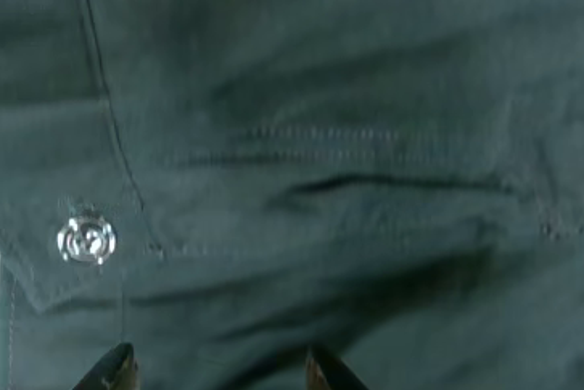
Edge to edge, the snap spans 18 mm.
A straight line from the black garment at (386,136) to the snap at (89,239) would be 106 mm long.
